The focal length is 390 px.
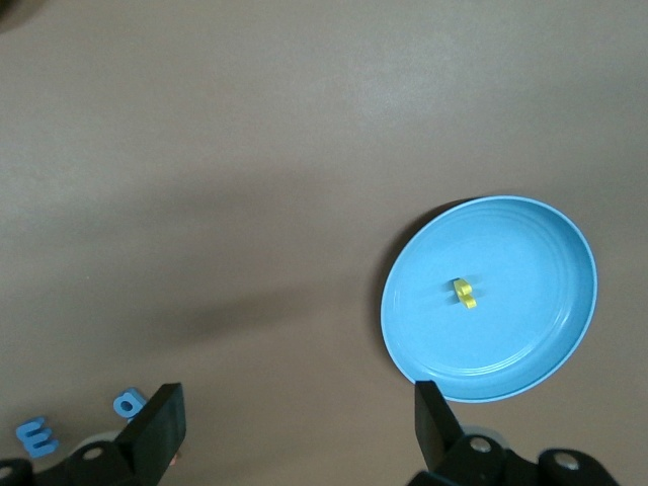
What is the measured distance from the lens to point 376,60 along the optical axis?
309 mm

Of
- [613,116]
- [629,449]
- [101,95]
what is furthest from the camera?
[629,449]

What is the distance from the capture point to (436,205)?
0.34m

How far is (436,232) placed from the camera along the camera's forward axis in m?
0.34

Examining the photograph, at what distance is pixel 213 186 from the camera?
325 millimetres

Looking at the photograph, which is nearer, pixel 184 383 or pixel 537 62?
pixel 537 62

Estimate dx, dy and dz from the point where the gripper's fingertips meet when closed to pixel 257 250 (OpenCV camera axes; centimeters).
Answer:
(-4.9, -5.5, 17.8)

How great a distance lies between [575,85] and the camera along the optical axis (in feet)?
1.06

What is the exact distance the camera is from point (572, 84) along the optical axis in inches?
12.77

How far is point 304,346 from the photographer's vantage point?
36.9cm

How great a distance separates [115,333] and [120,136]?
17.4 cm

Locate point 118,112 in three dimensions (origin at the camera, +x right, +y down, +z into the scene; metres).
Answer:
(-0.163, -0.104, 0.305)

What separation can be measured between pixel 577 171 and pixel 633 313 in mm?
162

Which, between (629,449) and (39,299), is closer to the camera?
(39,299)

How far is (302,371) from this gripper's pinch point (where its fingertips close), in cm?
22.1

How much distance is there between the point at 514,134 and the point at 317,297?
22.2 centimetres

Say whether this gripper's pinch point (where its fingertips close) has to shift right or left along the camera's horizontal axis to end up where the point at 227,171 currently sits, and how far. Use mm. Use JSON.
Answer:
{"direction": "left", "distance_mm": 71}

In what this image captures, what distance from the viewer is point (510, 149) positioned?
0.34m

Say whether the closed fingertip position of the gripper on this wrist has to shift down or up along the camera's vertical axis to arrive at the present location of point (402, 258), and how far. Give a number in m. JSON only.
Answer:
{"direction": "up", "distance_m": 0.048}

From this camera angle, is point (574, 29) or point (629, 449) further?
point (629, 449)

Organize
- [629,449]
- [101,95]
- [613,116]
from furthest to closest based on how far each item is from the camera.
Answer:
1. [629,449]
2. [613,116]
3. [101,95]

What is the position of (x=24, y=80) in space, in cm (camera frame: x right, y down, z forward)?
(-22.9, -12.5, 29.5)

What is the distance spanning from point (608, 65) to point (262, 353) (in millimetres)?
389

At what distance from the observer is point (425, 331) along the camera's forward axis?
0.37 metres

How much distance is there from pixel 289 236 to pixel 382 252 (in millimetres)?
84

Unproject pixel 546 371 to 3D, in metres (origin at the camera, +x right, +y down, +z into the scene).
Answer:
(0.209, 0.120, 0.369)

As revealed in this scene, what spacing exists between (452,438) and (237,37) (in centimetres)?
30.2
